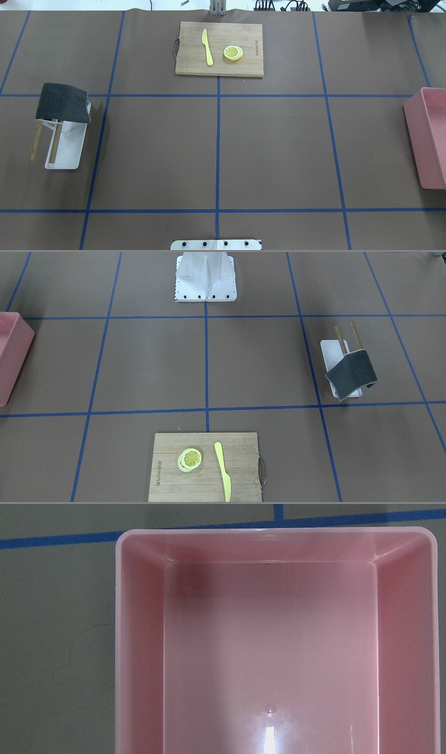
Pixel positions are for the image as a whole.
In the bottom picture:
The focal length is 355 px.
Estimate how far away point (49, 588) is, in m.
0.383
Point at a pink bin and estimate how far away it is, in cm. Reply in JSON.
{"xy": [274, 675], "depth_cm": 37.2}
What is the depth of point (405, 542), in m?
0.296
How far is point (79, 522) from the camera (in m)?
0.383
